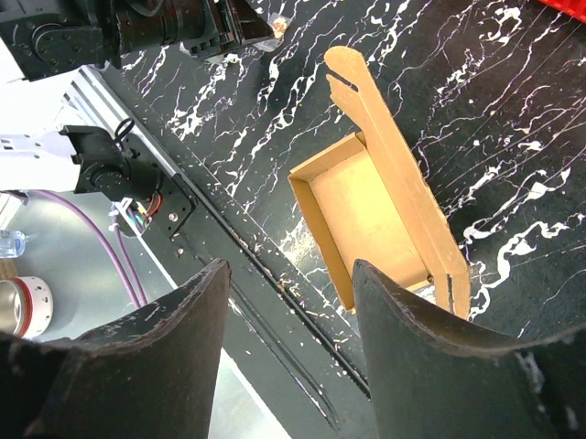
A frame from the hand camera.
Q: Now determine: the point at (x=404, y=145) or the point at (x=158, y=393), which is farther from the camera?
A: the point at (x=404, y=145)
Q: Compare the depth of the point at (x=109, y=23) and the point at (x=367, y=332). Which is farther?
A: the point at (x=109, y=23)
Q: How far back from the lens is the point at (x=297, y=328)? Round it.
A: 18 inches
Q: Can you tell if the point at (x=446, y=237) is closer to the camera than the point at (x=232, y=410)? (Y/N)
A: Y
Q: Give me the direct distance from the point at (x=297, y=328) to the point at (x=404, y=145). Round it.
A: 12 inches
